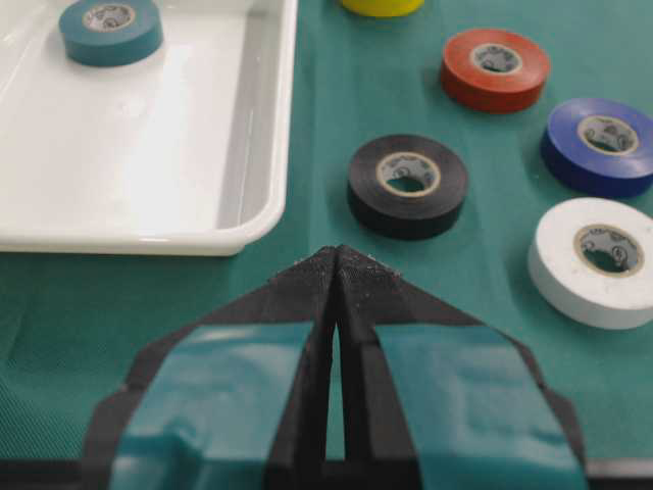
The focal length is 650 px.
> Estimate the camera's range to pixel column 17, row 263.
34.6 cm
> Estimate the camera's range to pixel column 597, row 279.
32.9 cm
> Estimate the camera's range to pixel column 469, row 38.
46.5 cm
